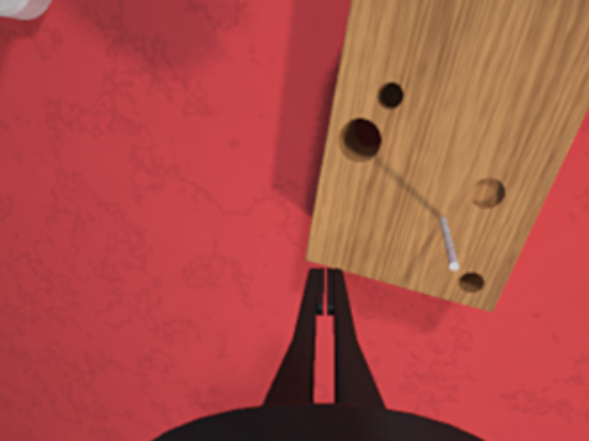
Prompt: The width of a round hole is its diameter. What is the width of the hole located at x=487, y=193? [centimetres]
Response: 2

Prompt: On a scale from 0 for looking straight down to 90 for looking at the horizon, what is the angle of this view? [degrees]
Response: 28

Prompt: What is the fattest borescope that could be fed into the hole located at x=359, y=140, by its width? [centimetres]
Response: 3

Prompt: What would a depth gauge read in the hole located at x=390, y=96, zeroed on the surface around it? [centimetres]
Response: 3

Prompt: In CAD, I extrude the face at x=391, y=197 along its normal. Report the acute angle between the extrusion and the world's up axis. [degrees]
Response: 0

